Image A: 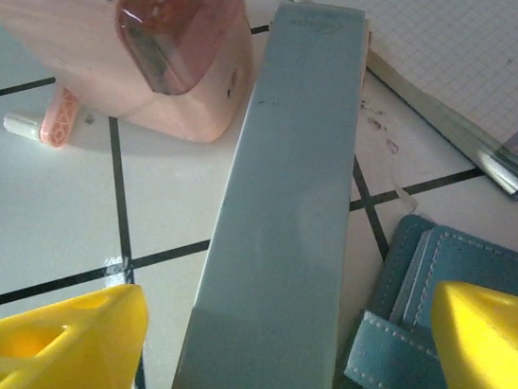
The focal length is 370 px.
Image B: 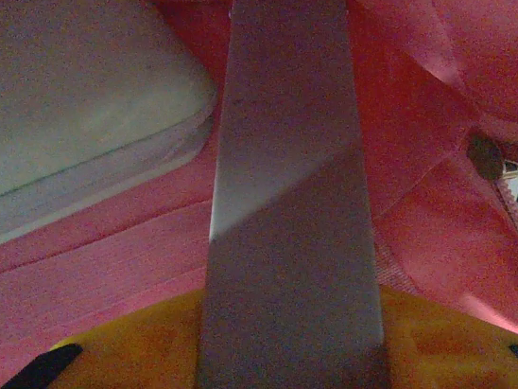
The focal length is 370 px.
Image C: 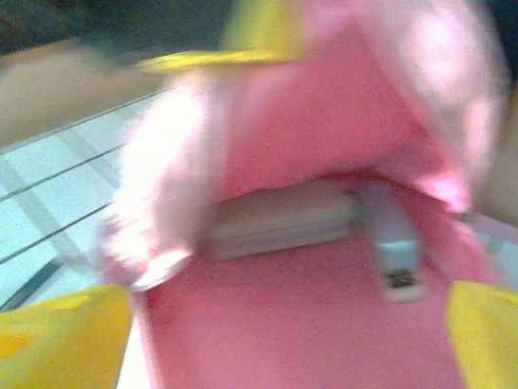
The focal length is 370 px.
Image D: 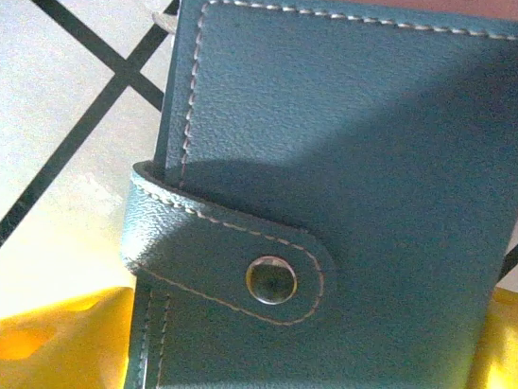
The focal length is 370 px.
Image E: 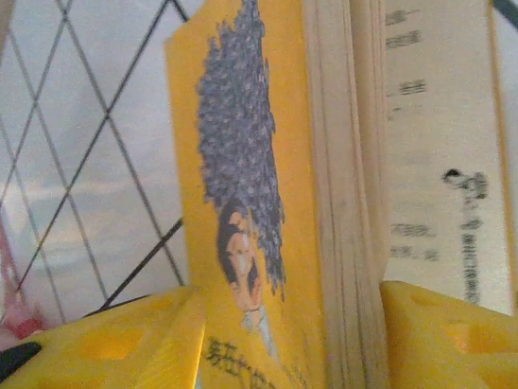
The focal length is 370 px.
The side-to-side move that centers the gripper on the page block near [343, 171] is 0.01m right.
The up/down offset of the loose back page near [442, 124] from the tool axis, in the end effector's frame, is 0.03m up.
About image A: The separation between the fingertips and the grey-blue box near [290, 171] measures 0.03m.
